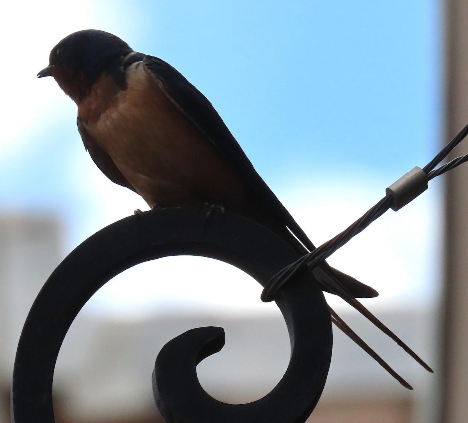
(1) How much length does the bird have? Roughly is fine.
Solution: Probably 6 in.
